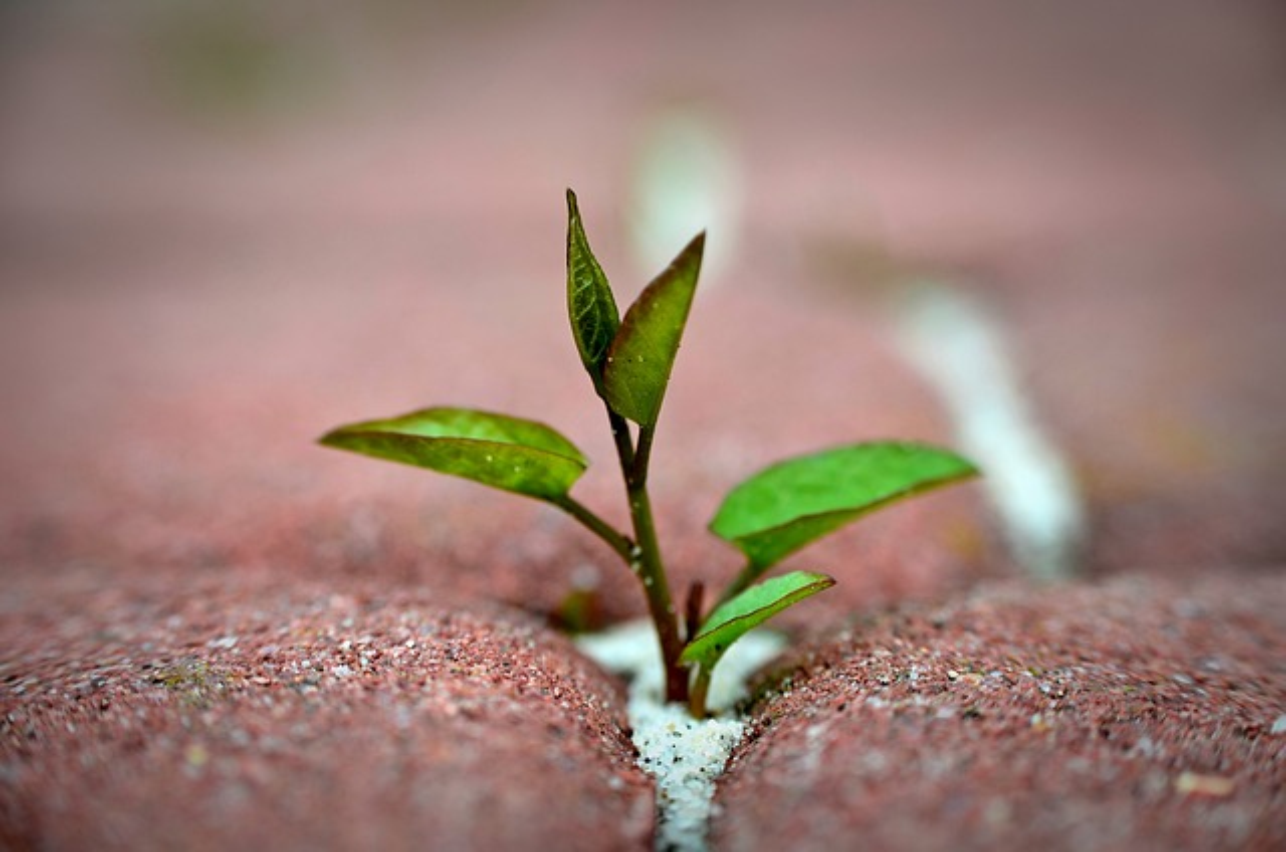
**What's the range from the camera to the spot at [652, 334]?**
~0.152 m

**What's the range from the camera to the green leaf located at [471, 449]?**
~0.156 m

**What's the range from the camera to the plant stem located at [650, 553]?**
~0.167 m

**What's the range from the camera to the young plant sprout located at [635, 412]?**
~0.158 m

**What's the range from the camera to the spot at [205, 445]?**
~0.250 m

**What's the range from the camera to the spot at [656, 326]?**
~0.151 m

